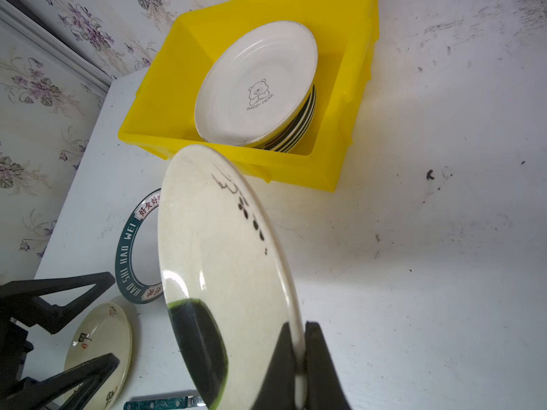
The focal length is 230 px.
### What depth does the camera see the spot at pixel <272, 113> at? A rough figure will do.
The camera is 12 in from the spot at pixel <272, 113>.

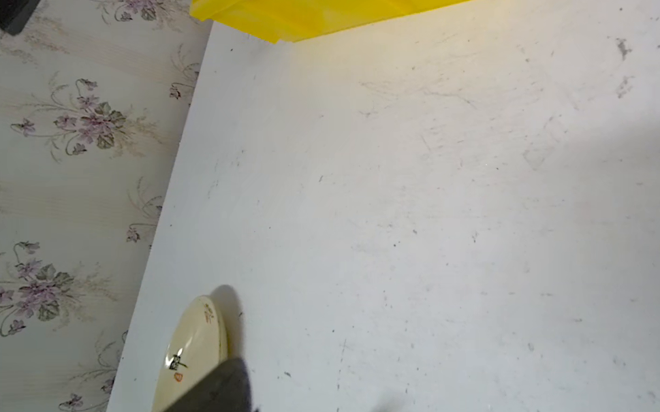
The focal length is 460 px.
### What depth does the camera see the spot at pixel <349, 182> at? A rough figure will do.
The camera is 14 in from the spot at pixel <349, 182>.

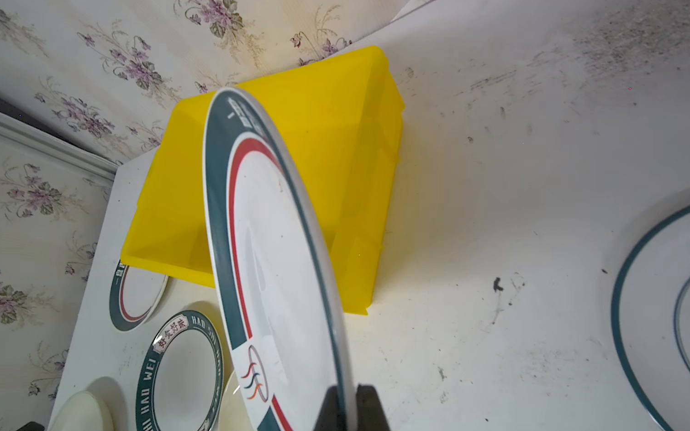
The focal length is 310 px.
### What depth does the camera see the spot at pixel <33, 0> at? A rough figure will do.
The camera is 19 in from the spot at pixel <33, 0>.

